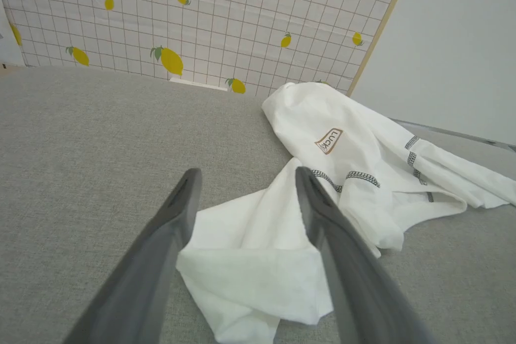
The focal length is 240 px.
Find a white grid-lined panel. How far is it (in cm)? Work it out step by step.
Pixel: (200, 29)
Endpoints: (22, 43), (371, 43)
Apparent size = 371 - 22 = 349 px
Actual size ~ 123.0 cm
Depth = focal length * actual size / apparent size = 240 * 123.0 / 349 = 84.6 cm
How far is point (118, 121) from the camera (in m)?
0.286
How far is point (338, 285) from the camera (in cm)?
6.3
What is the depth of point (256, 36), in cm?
80.5
